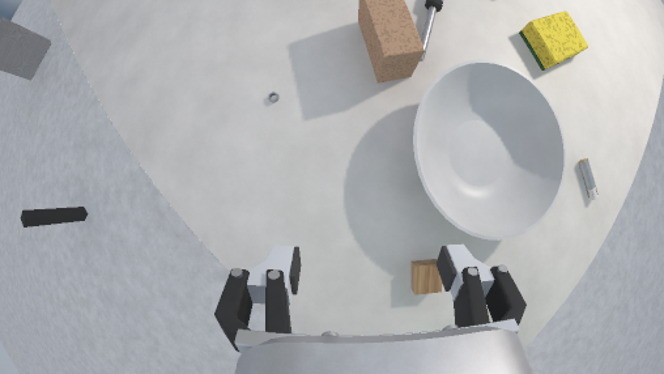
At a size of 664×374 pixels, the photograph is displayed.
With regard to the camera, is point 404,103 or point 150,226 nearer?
point 404,103

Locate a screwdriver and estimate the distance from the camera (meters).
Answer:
(433, 4), 0.246 meters

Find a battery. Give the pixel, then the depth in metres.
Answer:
[588, 179], 0.236 metres

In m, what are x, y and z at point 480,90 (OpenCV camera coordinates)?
(0.145, -0.094, 0.240)

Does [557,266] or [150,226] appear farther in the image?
[150,226]

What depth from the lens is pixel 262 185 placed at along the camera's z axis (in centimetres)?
27.3

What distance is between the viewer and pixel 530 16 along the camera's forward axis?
0.254 meters

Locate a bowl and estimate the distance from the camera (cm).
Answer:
[489,149], 25.4 cm

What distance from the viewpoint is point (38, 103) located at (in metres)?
1.228

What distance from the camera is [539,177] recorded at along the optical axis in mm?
228

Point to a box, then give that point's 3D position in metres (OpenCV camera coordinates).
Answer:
[388, 32], at (0.046, -0.128, 0.206)

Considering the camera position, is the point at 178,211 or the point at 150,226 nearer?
the point at 178,211

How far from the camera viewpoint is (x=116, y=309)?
1.150m

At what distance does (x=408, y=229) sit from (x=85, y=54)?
53.7 centimetres

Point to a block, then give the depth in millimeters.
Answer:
[425,276], 242 millimeters

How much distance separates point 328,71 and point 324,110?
0.042 meters

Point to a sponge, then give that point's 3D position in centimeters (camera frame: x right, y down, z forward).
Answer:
[553, 39], at (25.4, -17.0, 22.3)

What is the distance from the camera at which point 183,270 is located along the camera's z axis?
44.02 inches

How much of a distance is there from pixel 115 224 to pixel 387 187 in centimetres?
147.5

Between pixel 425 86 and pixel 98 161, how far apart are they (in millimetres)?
1629

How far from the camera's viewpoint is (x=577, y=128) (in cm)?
24.9

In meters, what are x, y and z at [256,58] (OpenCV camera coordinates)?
(-0.081, -0.138, 0.275)

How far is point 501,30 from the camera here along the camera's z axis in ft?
0.843
